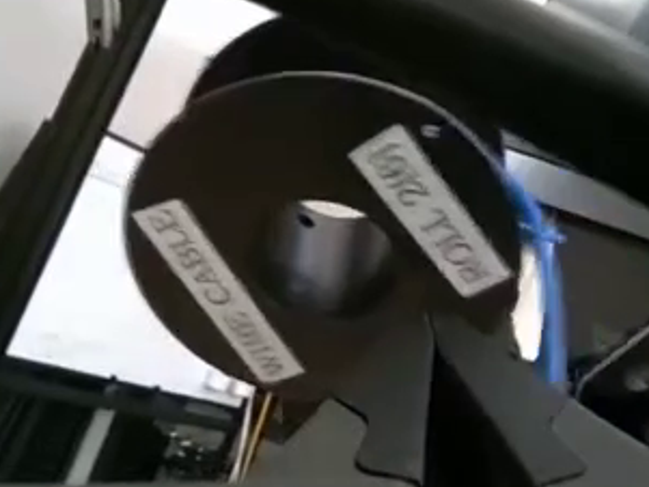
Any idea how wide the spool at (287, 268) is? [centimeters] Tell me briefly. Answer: Edge to edge, the spool at (287, 268) spans 6.7cm.
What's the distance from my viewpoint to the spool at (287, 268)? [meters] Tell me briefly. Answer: The distance from the camera to the spool at (287, 268) is 0.129m.
